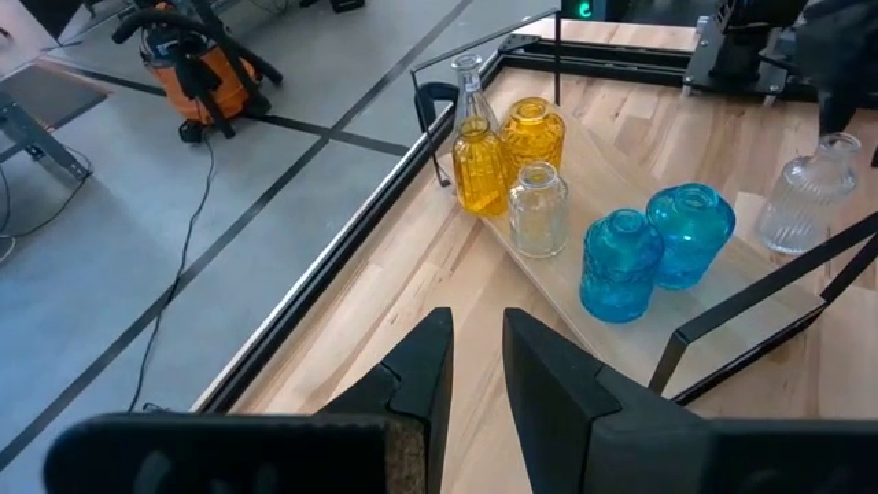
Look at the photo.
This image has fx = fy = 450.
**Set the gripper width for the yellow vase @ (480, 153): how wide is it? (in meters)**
Probably around 0.065 meters.

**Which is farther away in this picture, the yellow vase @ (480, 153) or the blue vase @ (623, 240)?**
The yellow vase, by depth.

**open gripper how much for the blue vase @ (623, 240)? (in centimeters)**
I'd say 5.7 centimeters.

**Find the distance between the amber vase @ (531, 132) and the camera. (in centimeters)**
I'd say 47.8 centimeters.

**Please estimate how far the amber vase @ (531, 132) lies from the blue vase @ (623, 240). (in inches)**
7.2 inches

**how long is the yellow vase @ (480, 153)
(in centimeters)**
11.5 centimeters, roughly.

